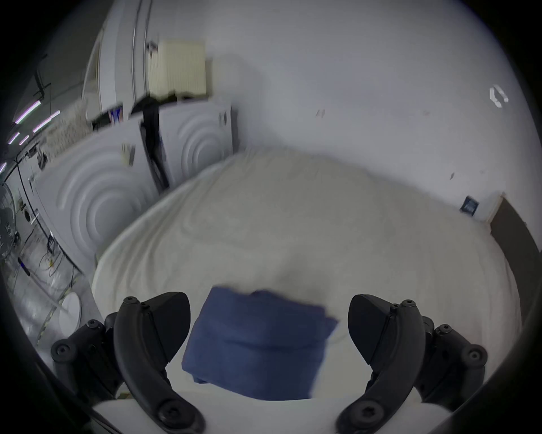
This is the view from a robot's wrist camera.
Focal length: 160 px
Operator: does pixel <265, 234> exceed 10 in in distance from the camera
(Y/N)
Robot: Y
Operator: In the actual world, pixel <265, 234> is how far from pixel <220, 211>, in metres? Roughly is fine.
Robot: approx. 0.17 m
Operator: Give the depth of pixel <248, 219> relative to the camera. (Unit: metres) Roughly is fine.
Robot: approx. 0.47 m
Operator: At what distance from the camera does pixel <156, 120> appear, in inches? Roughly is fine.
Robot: approx. 21 in
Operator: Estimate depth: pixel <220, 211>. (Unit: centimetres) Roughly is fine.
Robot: approx. 49 cm
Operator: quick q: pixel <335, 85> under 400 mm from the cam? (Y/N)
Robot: N
